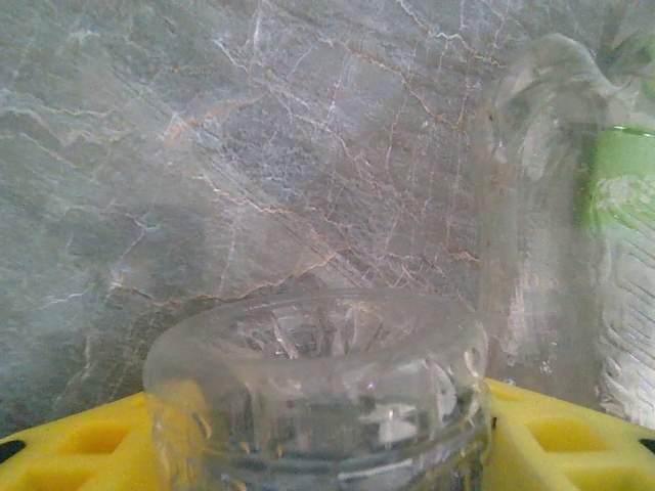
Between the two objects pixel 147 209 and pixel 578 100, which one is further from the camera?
pixel 578 100

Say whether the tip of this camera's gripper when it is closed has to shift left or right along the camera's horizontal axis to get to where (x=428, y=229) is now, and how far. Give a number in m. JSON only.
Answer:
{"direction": "right", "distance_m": 0.034}

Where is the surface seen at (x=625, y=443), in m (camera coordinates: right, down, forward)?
(0.046, 0.030, 0.060)

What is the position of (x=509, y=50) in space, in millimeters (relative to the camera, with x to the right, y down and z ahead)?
(69, -73, 148)

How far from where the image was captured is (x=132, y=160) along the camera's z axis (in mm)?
99

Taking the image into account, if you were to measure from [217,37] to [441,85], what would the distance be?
7.4 cm

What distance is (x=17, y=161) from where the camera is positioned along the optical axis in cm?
9.0

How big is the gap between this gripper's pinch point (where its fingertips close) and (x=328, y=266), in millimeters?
39

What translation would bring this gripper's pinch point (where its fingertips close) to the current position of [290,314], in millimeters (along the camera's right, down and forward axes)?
(-10, -16, 20)

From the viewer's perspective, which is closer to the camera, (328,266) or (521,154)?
(328,266)

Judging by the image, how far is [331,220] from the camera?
0.394ft

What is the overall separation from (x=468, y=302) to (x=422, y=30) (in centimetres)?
9.3

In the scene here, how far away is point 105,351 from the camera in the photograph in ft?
0.32

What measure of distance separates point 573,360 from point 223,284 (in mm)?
141

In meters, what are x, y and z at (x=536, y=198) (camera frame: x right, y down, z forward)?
(0.082, -0.018, 0.154)

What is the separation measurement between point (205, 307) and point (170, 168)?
3.7 cm

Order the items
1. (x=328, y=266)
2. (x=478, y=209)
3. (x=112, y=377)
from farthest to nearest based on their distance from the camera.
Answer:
(x=478, y=209) → (x=328, y=266) → (x=112, y=377)

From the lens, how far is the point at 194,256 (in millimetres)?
105

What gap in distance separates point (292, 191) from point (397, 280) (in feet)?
0.15

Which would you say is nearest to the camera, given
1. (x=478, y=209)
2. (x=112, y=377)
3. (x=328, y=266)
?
(x=112, y=377)

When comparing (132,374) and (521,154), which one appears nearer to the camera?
(132,374)

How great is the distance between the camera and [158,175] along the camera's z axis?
0.332 feet

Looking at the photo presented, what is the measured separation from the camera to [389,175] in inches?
5.03

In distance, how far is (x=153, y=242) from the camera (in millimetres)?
101

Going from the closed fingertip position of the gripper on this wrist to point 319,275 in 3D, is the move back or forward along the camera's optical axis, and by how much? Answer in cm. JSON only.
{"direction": "forward", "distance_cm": 2.5}

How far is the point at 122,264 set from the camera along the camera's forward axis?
9.8cm

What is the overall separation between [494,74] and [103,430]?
0.519ft
